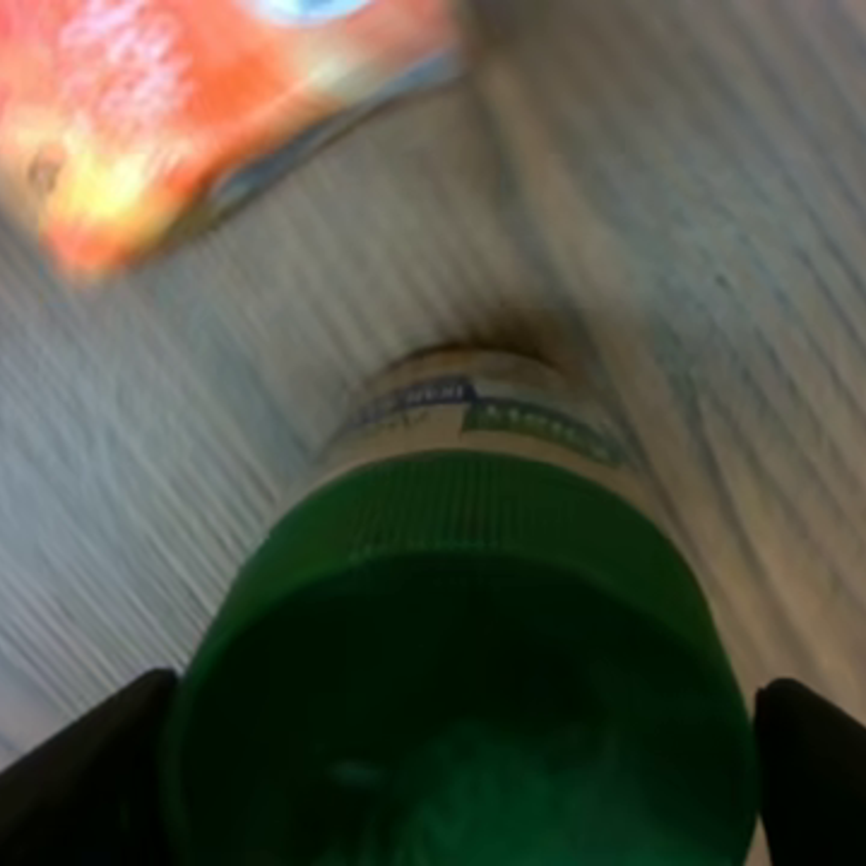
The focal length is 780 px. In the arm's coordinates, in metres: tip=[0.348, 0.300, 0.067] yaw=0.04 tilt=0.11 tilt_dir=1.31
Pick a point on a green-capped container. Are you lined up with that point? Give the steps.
Green-capped container: at (460, 701)
Spot straight below the gripper: (492, 716)
Error right in the picture ≈ -0.004 m
Error up in the picture ≈ 0.012 m
Picture right, in the arm's axes = (cos(yaw), sin(yaw)) = (cos(0.04), sin(0.04)) = (0.999, 0.040)
Picture up, in the arm's axes = (-sin(yaw), cos(yaw)) = (-0.040, 0.999)
Move = error right * picture right + error up * picture up = -0.004 * (0.999, 0.040) + 0.012 * (-0.040, 0.999) = (-0.004, 0.012) m
Goal = tip + move = (0.348, 0.300) + (-0.004, 0.012) = (0.344, 0.312) m
Distance to move = sqrt((-0.004)^2 + 0.012^2) = 0.013 m
Lined up (within 0.02 m)? 0.013 < 0.02, so yes
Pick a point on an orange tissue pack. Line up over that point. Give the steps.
Orange tissue pack: at (133, 107)
Spot straight below the gripper: (492, 716)
Error right in the picture ≈ -0.052 m
Error up in the picture ≈ 0.071 m
Picture right, in the arm's axes = (cos(yaw), sin(yaw)) = (cos(0.04), sin(0.04)) = (0.999, 0.040)
Picture up, in the arm's axes = (-sin(yaw), cos(yaw)) = (-0.040, 0.999)
Move = error right * picture right + error up * picture up = -0.052 * (0.999, 0.040) + 0.071 * (-0.040, 0.999) = (-0.055, 0.069) m
Goal = tip + move = (0.348, 0.300) + (-0.055, 0.069) = (0.293, 0.369) m
Distance to move = sqrt((-0.055)^2 + 0.069^2) = 0.088 m
Lined up before the move (within 0.02 m)? 0.088 >= 0.02, so no
